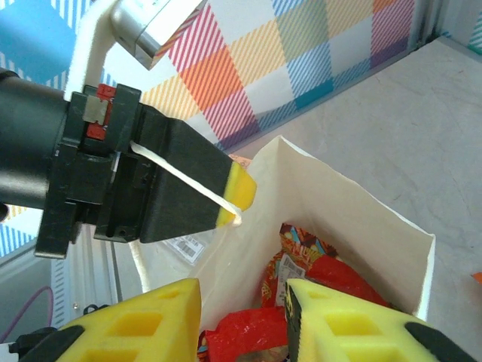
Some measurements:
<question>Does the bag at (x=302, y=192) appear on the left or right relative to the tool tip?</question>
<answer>right</answer>
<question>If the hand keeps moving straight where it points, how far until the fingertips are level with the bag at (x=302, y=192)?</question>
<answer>approx. 15.3 centimeters</answer>
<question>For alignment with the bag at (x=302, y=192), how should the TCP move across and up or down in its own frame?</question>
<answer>right: 5.3 centimeters, down: 4.6 centimeters</answer>
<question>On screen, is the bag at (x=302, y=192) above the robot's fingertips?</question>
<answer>yes</answer>
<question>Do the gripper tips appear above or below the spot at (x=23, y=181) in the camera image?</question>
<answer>below</answer>
